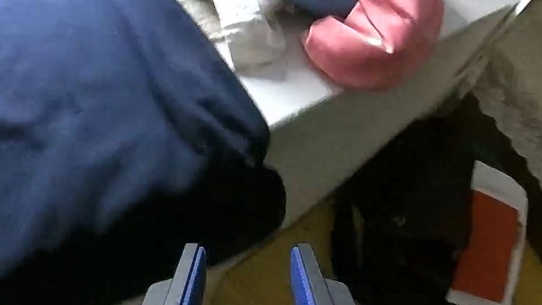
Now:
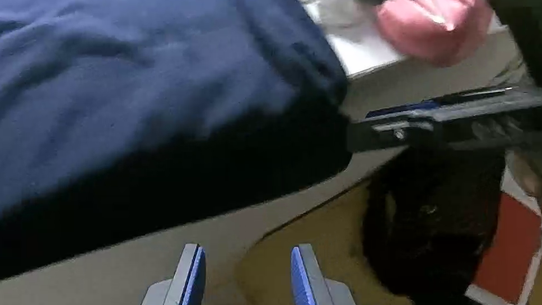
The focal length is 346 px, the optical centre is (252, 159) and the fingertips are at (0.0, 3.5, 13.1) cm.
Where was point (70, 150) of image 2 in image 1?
out of view
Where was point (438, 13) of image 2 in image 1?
[373, 34]
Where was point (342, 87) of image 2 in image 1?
[261, 142]
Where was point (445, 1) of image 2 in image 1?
[382, 17]
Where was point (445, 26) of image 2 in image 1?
[383, 47]
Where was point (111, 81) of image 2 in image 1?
[7, 170]
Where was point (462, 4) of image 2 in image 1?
[402, 18]
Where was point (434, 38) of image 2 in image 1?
[371, 63]
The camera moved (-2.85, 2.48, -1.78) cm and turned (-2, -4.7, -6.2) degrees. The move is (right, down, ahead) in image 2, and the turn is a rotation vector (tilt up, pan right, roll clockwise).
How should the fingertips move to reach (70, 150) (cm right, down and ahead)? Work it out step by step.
Same point in image 1: out of view, so can't triangulate
Depth by eye ≈ 12.7 cm
Right of the camera ≈ -7.4 cm
Down from the camera ≈ -0.4 cm
From the fingertips = (right, down, depth) − fingertips = (-7.4, -0.4, 12.7) − (0.0, 3.5, 13.1) = (-7.4, -3.9, -0.4) cm
If I closed now, would that point be between the fingertips? no
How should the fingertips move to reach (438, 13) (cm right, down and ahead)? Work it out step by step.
Same point in image 1: (373, 34)
Lens distortion: too large to triangulate
Depth by eye ≈ 17.2 cm
Right of the camera ≈ 11.1 cm
Down from the camera ≈ -8.7 cm
From the fingertips = (right, down, depth) − fingertips = (11.1, -8.7, 17.2) − (0.0, 3.5, 13.1) = (11.1, -12.2, 4.1) cm
If I closed now, would that point be between the fingertips? no
